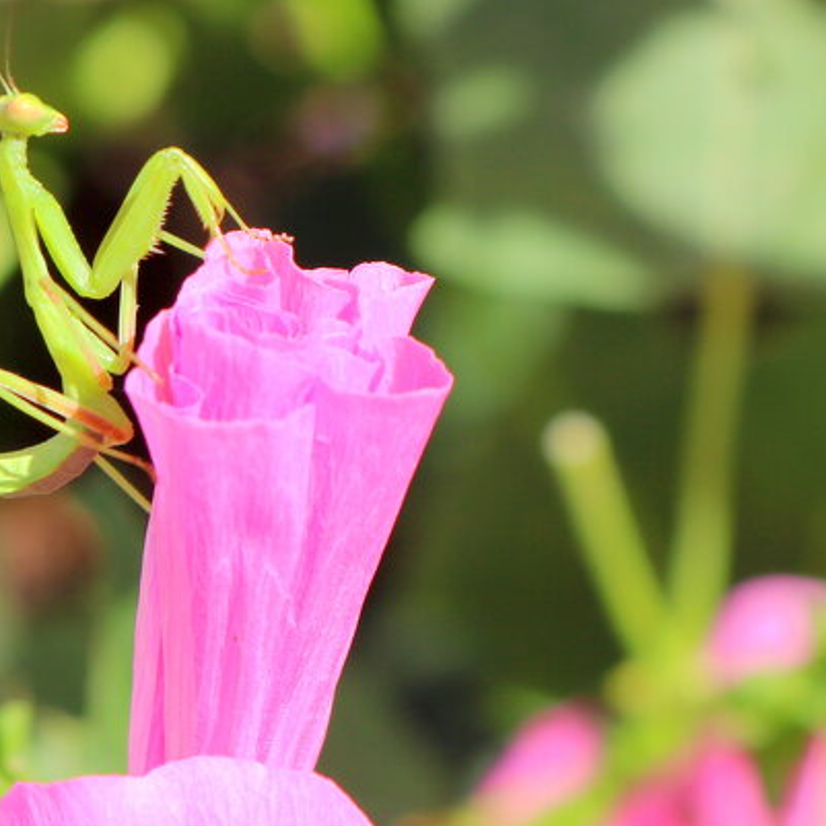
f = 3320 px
What is the direct line distance between the pink flower at (268, 493) and the green praying mantis at (69, 307)? Answer in a sentence. The vector from the pink flower at (268, 493) to the green praying mantis at (69, 307) has a length of 43 millimetres.
